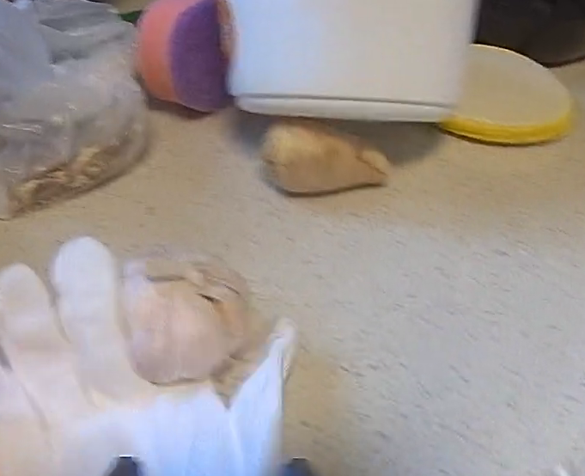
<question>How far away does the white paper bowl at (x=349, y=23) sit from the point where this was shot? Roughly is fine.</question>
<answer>roughly 26 cm</answer>
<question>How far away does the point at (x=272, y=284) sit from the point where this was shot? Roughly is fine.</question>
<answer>roughly 27 cm</answer>
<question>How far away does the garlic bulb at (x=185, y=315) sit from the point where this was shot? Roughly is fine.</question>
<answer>roughly 21 cm</answer>
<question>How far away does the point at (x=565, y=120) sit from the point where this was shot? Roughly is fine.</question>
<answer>roughly 35 cm</answer>
